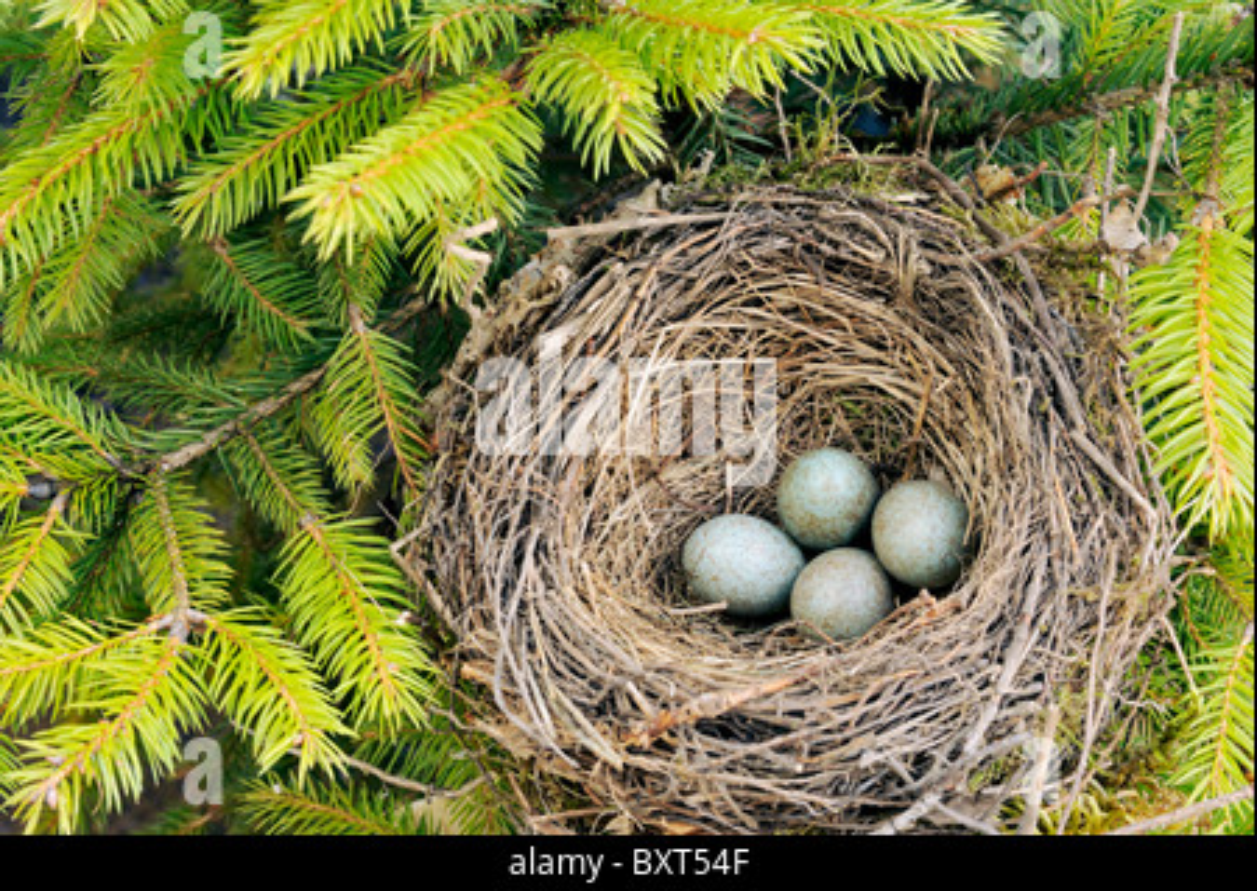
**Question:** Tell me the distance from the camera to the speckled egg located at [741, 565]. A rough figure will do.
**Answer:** 16 inches

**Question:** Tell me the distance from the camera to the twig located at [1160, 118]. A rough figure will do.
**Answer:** 13 inches

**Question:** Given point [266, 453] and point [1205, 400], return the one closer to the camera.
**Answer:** Point [1205, 400]

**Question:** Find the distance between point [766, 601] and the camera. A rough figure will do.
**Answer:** 17 inches

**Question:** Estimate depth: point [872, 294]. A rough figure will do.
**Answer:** 16 inches

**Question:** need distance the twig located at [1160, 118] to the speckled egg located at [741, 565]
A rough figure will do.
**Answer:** 6 inches

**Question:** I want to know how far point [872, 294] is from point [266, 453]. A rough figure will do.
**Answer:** 6 inches

